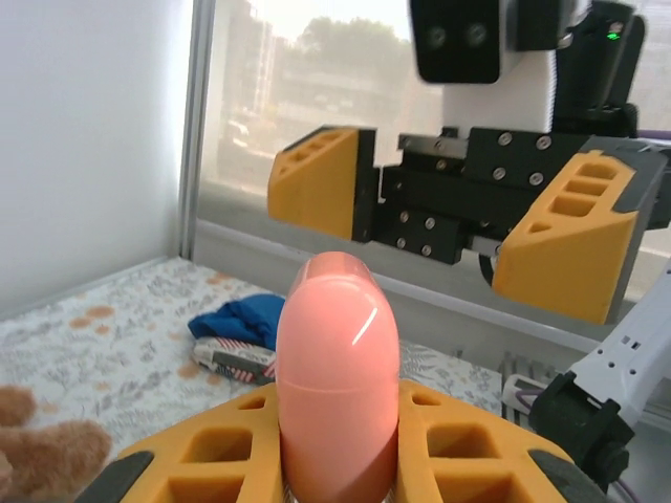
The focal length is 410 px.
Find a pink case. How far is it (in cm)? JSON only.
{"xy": [339, 358], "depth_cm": 6.3}
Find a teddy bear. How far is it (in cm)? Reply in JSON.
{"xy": [49, 463], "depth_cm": 34.5}
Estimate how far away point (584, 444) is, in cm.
38.9
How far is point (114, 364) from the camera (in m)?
0.554
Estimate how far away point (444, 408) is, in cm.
7.7
